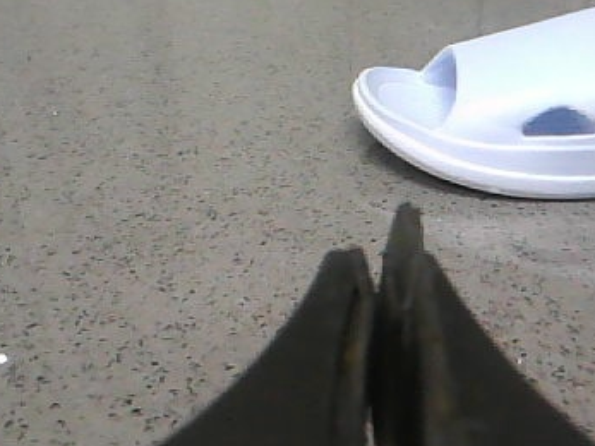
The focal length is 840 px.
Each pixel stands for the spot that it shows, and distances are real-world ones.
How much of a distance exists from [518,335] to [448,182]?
110mm

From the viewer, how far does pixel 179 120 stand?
1.402ft

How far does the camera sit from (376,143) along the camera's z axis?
1.305 ft

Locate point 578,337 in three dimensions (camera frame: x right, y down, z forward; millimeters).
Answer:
(88, 36, 261)

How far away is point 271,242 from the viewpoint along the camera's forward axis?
31.8 cm

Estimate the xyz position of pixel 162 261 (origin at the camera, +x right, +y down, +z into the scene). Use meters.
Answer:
(-0.048, 0.013, 0.310)

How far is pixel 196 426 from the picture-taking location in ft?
0.25

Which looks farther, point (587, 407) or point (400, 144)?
point (400, 144)

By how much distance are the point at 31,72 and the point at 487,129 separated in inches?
11.02

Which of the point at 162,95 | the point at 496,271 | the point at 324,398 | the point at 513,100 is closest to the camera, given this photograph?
the point at 324,398

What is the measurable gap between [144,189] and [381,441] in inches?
10.36

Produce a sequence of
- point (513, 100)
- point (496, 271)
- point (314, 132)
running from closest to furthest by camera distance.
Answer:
point (496, 271)
point (513, 100)
point (314, 132)

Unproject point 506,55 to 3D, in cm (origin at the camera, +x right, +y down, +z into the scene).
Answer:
(9.4, -7.5, 36.6)

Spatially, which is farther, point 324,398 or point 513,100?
point 513,100

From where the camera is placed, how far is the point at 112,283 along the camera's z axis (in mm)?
299

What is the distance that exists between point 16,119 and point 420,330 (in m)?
0.38

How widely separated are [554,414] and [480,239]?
9.49 inches

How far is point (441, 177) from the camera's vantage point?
0.35 metres

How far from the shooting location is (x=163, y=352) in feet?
0.87

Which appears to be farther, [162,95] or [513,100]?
[162,95]

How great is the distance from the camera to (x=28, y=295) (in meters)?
0.30

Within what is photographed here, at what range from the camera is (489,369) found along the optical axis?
3.45 inches

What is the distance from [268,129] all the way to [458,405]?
0.34 meters
